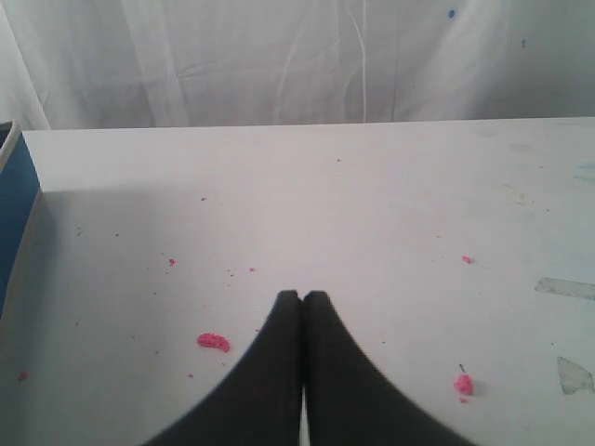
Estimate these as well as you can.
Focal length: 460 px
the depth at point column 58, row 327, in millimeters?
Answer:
362 mm.
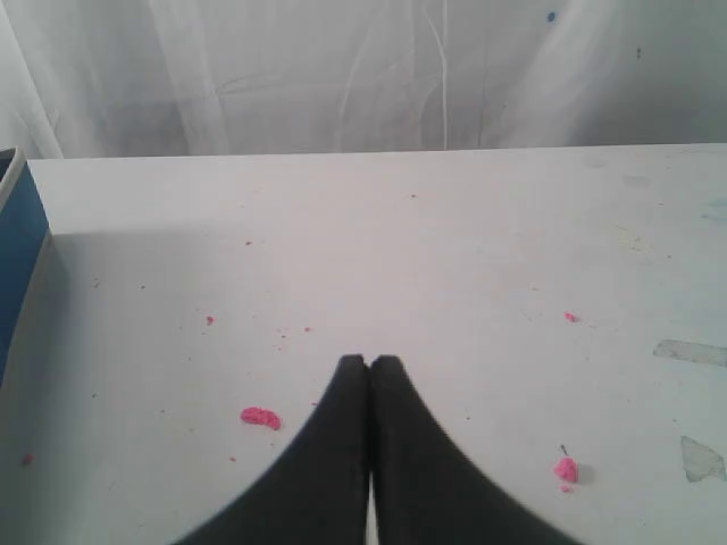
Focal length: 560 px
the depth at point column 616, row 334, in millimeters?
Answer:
400 mm.
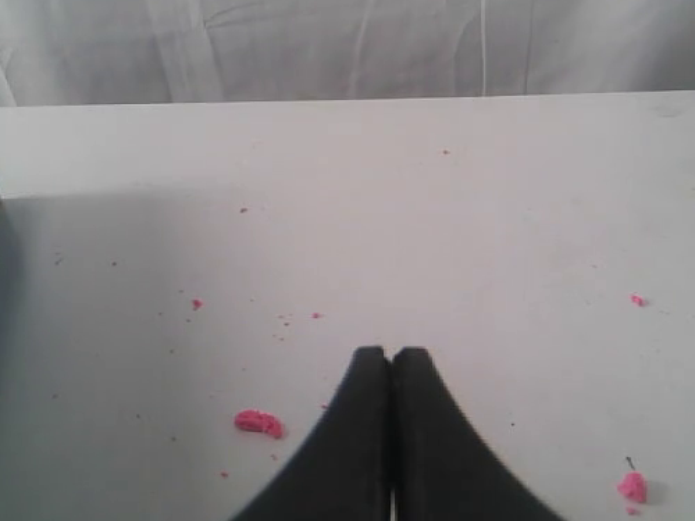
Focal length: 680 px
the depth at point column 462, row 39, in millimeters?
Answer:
740 mm.
